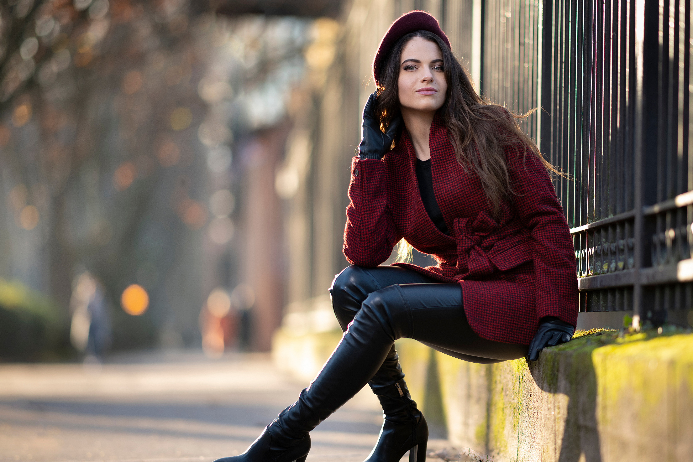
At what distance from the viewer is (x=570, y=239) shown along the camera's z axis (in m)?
6.14

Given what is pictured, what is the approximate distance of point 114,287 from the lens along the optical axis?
6037 centimetres

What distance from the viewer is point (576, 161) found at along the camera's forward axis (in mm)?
7114

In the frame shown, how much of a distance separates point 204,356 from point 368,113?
47273 millimetres

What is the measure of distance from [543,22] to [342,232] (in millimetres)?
11307

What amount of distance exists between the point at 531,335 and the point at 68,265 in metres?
41.4

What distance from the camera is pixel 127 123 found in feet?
150

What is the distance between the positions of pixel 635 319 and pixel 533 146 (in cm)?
108

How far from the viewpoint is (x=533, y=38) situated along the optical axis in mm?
8258

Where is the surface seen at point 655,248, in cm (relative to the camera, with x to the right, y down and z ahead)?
(95, 5, 551)

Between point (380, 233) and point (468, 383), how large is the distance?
1.94m

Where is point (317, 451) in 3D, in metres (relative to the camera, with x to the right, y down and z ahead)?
(-0.14, 1.10, 8.95)

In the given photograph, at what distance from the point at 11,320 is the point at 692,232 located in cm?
3634

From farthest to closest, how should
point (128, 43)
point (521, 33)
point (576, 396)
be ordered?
point (128, 43) → point (521, 33) → point (576, 396)

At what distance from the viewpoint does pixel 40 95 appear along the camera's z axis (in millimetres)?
36203

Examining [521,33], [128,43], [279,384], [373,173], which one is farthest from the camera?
[128,43]

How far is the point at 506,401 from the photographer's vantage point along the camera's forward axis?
7.13 metres

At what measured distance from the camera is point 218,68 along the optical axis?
47.1 metres

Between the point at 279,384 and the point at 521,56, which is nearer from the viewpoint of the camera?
the point at 521,56

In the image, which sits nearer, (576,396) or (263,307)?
(576,396)

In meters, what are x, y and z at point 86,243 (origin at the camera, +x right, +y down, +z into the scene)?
(-7.54, 0.37, 51.98)

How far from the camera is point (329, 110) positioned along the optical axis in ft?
77.8
